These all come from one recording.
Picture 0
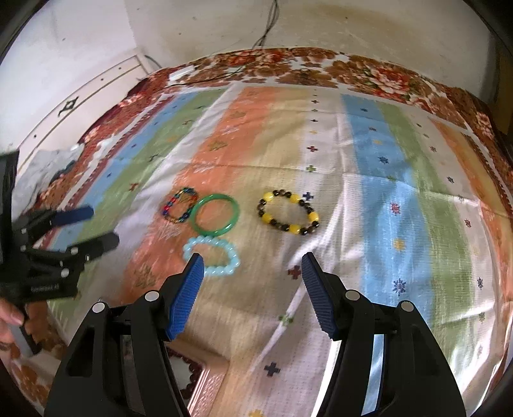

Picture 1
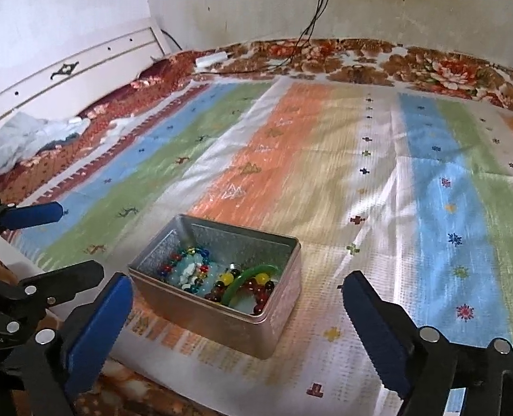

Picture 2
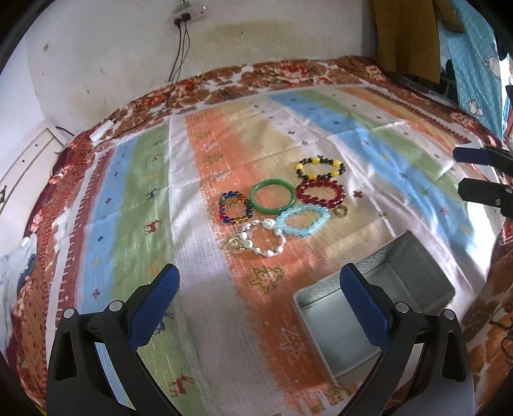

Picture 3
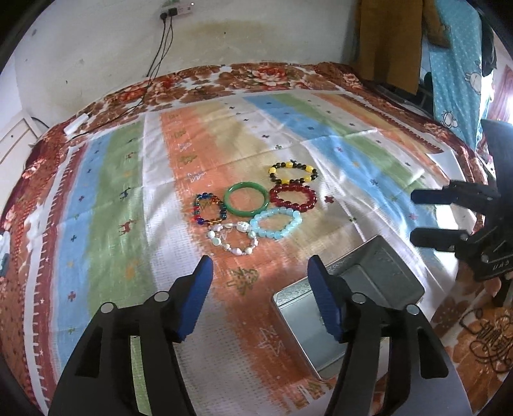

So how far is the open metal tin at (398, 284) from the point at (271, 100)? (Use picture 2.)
Around 65.6 centimetres.
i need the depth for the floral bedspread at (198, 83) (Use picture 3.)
Around 73.2 centimetres.
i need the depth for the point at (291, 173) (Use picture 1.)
Around 45.7 centimetres.
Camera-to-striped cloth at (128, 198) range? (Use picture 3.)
Around 30.3 centimetres.
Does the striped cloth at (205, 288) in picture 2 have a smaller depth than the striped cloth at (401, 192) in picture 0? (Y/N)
Y.
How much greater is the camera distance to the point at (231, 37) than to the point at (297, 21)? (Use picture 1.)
Around 16.2 centimetres.
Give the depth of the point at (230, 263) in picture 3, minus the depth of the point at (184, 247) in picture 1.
-7.6 centimetres.
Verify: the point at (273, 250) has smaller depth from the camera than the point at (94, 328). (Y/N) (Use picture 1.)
N.
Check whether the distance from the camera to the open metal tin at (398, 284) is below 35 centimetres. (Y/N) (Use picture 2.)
Y.
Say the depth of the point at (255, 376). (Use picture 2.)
Around 14.3 centimetres.
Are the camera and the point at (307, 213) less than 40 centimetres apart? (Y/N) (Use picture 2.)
Y.
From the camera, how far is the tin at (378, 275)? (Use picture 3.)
Around 20.1 centimetres.
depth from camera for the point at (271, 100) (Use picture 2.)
Around 61.4 centimetres.
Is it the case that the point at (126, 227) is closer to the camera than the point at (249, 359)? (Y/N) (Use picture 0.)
N.
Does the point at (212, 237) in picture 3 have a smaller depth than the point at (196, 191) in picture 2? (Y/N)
Y.
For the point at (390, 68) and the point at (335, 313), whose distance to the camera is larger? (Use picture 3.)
The point at (390, 68).
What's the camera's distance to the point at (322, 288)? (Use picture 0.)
Around 8.2 centimetres.
